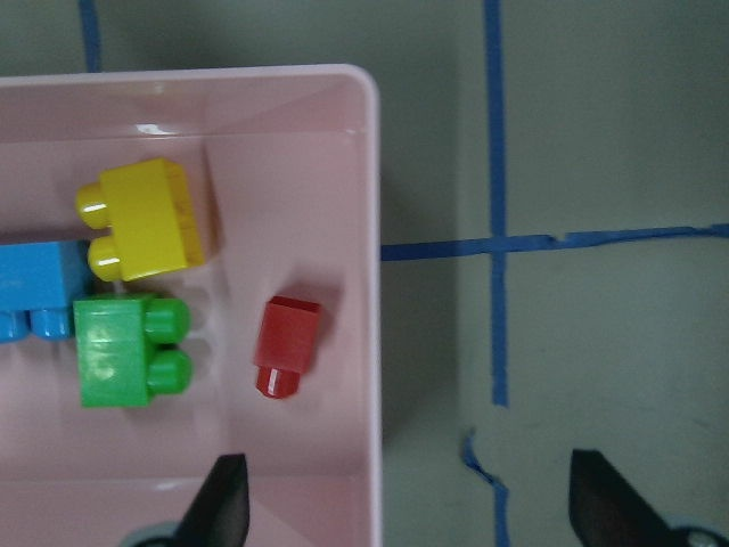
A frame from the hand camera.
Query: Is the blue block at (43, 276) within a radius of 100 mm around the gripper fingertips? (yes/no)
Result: no
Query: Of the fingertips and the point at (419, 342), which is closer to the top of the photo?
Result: the point at (419, 342)
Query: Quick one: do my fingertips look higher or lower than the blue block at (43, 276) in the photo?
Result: lower
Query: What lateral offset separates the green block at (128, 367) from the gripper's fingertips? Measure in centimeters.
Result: left: 14.9
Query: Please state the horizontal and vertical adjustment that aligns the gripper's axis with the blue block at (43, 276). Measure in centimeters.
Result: left: 19.4, up: 4.1
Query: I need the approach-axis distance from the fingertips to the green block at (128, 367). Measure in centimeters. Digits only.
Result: 14.3
